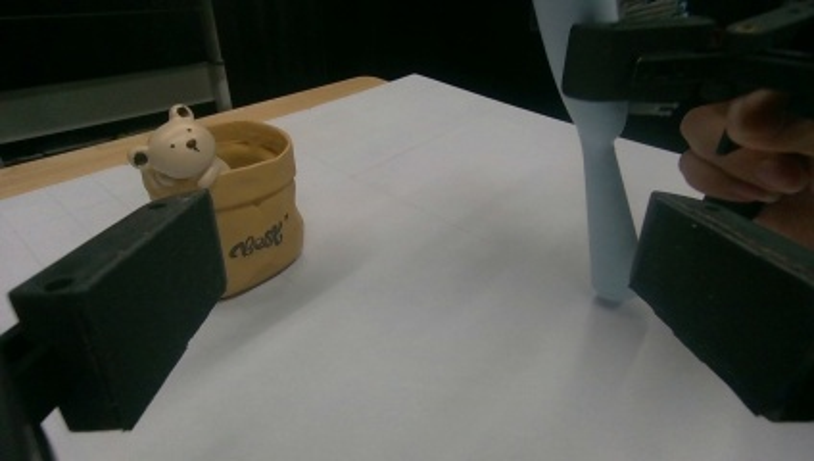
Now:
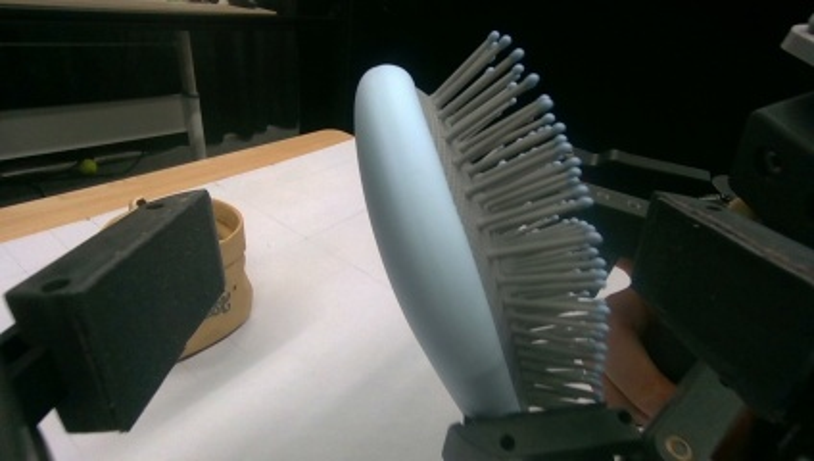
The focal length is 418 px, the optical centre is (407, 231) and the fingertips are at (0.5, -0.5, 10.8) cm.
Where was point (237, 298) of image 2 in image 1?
[289, 229]
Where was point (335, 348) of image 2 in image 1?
[397, 284]
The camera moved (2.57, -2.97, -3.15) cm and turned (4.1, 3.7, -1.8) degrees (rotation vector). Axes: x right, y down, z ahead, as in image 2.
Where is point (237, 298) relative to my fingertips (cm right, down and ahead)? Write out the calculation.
Match in image 1: (289, 229)
Lens distortion: small
Corrected for the turn = (289, 229) rotated by (-4.1, -3.7, 1.8) degrees = (259, 255)
Shift in y = 255 - 298 = -43 px
Pixels from centre = 255 - 231 = 24 px
Depth = (focal length * move down - pixels from centre * move ahead) / shift = (418 * (-2.97) - 24 * (-3.15)) / (-43) = (-1241.46 - (-75.6)) / (-43) = -1165.86 / (-43) = 27.1 cm
Right of the camera = (x - centre x) * depth / focal length = (237 - 407) * 27.1 / 418 = -11.0 cm
Down from the camera = (y - centre y) * depth / focal length = (298 - 231) * 27.1 / 418 = 4.3 cm
Offset = (right, down, depth) - fingertips = (-11.0, 4.3, 27.1) - (0.5, -0.5, 10.8) = (-11.5, 4.8, 16.3) cm
Would closing now pinch that exact spot? no
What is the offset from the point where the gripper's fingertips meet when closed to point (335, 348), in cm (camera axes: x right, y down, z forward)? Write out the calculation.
Match in image 1: (397, 284)
Lens distortion: small
Corrected for the turn = (397, 284) rotated by (-4.1, -3.7, 1.8) degrees = (367, 314)
Shift in y = 314 - 348 = -34 px
Pixels from centre = 314 - 231 = 83 px
Depth = (focal length * move down - pixels from centre * move ahead) / shift = (418 * (-2.97) - 83 * (-3.15)) / (-34) = (-1241.46 - (-261.45)) / (-34) = -980.01 / (-34) = 28.8 cm
Right of the camera = (x - centre x) * depth / focal length = (335 - 407) * 28.8 / 418 = -5.0 cm
Down from the camera = (y - centre y) * depth / focal length = (348 - 231) * 28.8 / 418 = 8.1 cm
Offset = (right, down, depth) - fingertips = (-5.0, 8.1, 28.8) - (0.5, -0.5, 10.8) = (-5.5, 8.6, 18.0) cm
Would closing now pinch that exact spot? no
